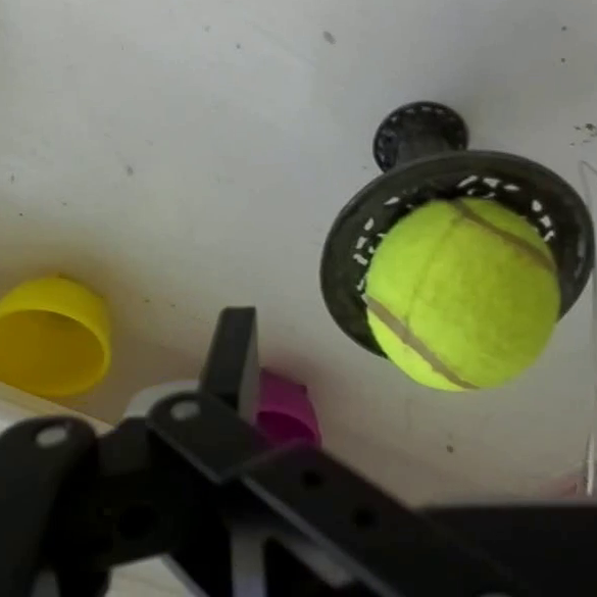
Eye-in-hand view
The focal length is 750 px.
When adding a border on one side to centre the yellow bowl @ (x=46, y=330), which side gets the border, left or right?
left
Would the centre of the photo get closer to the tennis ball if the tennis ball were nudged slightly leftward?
yes
